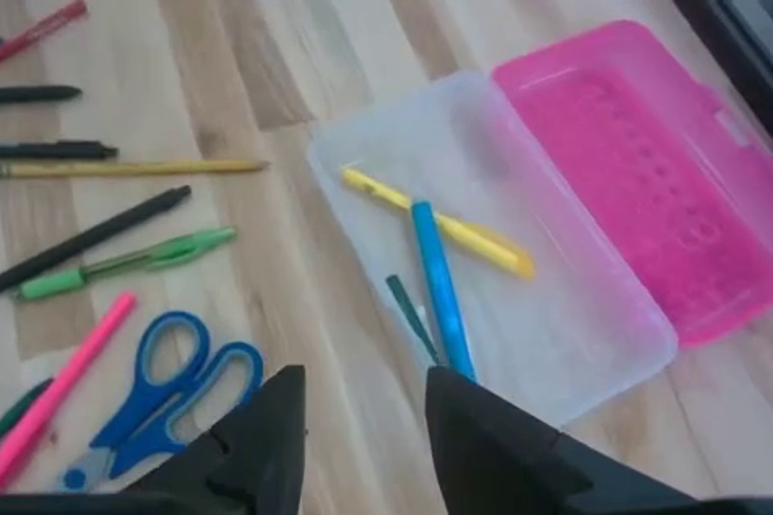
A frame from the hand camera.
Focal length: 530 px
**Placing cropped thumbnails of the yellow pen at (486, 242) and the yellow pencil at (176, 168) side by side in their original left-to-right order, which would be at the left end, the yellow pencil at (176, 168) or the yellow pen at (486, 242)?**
the yellow pencil

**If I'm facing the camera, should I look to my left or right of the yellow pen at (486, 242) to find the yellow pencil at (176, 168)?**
right

